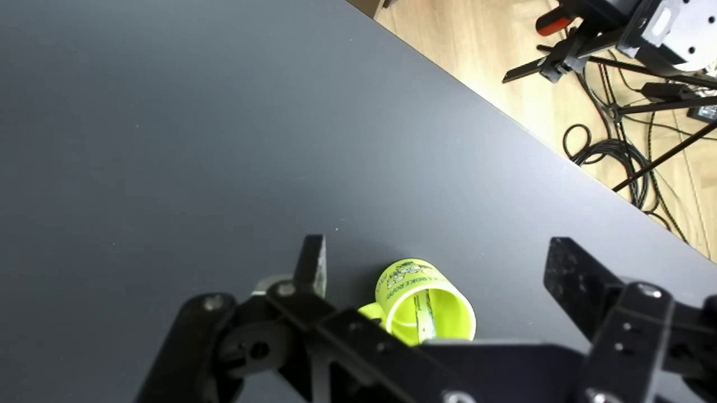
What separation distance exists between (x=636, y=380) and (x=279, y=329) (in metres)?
0.080

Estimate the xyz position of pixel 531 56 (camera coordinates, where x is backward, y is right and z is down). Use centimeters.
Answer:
(-132.1, 55.0, -47.2)

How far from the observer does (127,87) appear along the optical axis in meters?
0.426

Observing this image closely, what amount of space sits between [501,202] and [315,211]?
0.713 feet

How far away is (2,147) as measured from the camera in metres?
0.424

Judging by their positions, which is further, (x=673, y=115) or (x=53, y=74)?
(x=673, y=115)

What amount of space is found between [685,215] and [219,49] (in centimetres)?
160.7

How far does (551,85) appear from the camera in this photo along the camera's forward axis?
4.331 ft

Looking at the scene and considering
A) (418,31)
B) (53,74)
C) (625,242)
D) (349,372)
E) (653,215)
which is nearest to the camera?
(349,372)

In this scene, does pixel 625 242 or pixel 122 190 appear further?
pixel 625 242

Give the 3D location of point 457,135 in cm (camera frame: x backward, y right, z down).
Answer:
(-46.6, 11.1, -7.7)

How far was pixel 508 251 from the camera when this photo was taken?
19.35 inches

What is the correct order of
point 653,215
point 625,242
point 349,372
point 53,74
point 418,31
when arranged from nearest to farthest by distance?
point 349,372
point 53,74
point 625,242
point 418,31
point 653,215

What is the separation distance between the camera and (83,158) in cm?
43.2

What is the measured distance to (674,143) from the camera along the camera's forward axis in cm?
133.4

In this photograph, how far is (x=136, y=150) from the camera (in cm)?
43.6

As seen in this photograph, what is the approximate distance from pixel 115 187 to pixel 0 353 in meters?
0.227

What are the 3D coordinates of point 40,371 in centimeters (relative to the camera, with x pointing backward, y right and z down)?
(-46.0, -35.7, 18.8)

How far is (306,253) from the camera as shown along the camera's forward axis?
0.141m

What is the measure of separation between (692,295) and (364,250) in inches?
16.69

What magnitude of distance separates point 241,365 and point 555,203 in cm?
46.2

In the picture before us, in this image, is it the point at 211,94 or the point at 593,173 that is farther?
the point at 593,173

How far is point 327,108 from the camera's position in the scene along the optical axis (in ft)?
1.472
